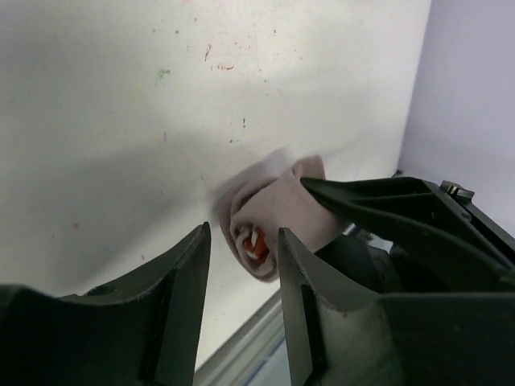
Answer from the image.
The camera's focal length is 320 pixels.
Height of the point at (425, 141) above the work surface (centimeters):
3.2
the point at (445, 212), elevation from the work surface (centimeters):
12.2
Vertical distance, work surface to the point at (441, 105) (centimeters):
4.4
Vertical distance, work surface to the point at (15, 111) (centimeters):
0.0
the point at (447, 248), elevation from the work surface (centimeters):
12.9
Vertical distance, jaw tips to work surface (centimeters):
4.9
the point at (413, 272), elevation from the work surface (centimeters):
11.5
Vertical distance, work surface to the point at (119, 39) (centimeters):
0.0
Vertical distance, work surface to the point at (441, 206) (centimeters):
11.9
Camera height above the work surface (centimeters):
13.1
